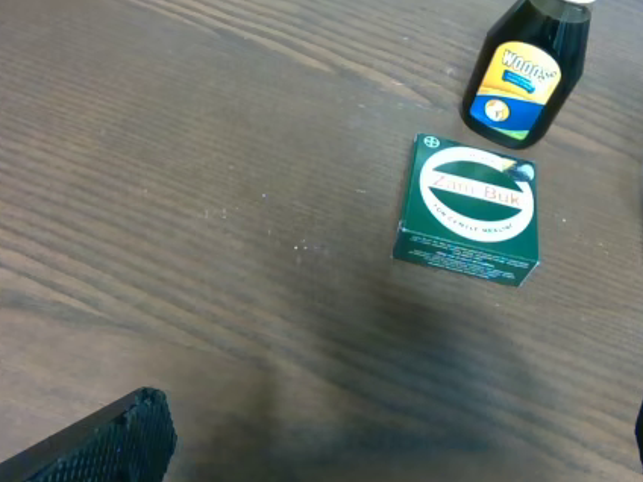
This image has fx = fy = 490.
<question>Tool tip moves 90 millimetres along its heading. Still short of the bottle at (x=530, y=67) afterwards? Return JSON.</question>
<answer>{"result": true}</answer>
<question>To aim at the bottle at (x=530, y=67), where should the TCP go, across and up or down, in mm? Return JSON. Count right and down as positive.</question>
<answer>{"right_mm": 69, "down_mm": -40}</answer>
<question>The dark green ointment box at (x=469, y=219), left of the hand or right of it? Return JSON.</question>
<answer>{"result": "right"}</answer>
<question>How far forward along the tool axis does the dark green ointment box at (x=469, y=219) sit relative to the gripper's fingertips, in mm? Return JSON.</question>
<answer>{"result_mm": 135}</answer>
